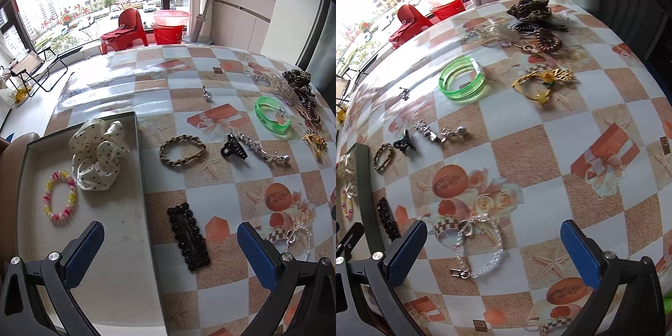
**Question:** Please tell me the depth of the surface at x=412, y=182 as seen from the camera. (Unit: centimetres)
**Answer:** 20.6cm

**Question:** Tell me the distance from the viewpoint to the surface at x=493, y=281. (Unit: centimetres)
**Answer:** 16.0cm

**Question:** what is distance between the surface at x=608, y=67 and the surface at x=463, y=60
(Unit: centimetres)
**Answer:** 23.5cm

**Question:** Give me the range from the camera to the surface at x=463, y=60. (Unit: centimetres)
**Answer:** 21.3cm

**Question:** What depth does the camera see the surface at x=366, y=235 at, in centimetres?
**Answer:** 17.5cm

